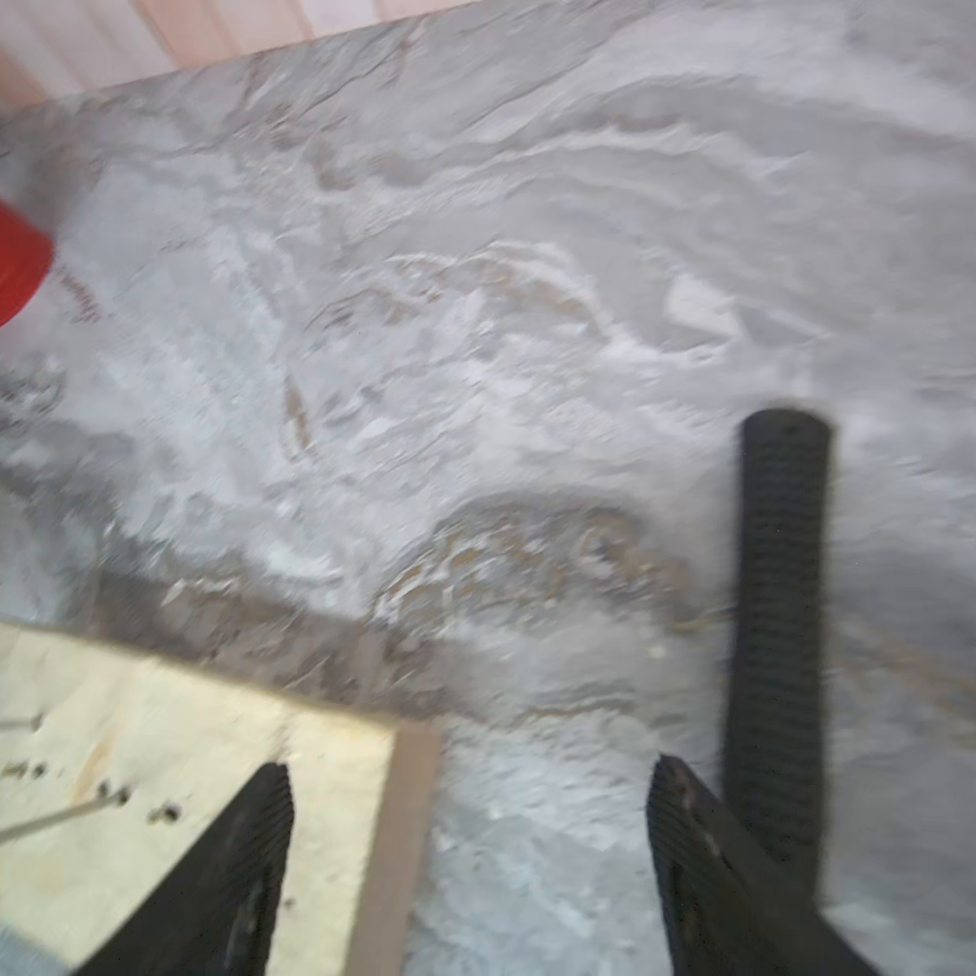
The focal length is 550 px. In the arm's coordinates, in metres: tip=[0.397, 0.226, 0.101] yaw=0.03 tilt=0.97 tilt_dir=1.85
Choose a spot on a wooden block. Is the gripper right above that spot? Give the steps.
Wooden block: pixel (172, 729)
Where the gripper would land: (572, 784)
Gap right in the image ≈ -0.122 m
Gap up in the image ≈ 0.014 m
Image right, in the arm's axes = (cos(yaw), sin(yaw)) = (cos(0.03), sin(0.03)) = (1.000, 0.030)
Image up, in the arm's axes = (-sin(yaw), cos(yaw)) = (-0.030, 1.000)
Move = gap right × image right + gap up × image up = -0.122 × (1.000, 0.030) + 0.014 × (-0.030, 1.000) = (-0.122, 0.010) m
Goal = tip + move = (0.397, 0.226) + (-0.122, 0.010) = (0.275, 0.236) m
Length of the move = √((-0.122)² + 0.010²) = 0.122 m
Lined up (within 0.02 m)? 0.122 ≥ 0.02, so no
